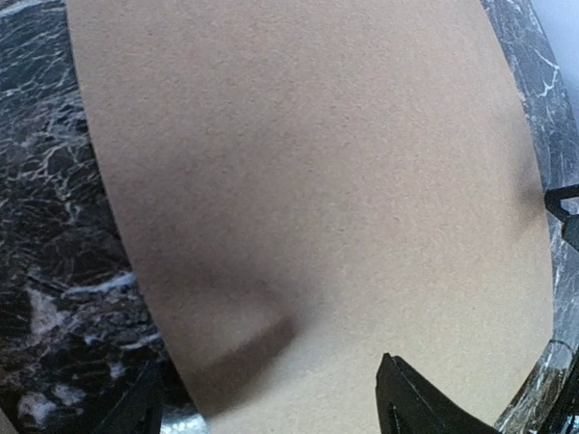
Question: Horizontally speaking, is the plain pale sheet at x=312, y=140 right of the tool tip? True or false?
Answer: true

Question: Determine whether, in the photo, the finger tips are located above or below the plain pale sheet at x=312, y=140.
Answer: below

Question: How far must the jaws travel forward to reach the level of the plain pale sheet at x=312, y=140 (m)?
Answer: approximately 0.061 m

